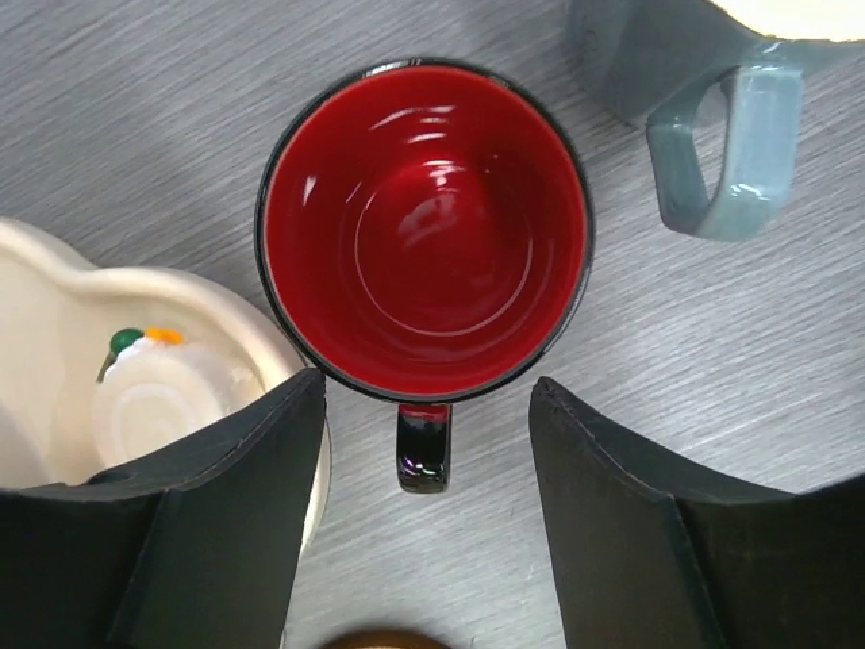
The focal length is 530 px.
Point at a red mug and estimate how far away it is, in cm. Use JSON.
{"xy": [426, 217], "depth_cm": 20.5}
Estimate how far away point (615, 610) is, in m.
0.080
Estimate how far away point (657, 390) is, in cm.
22.0
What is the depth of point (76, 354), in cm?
22.6
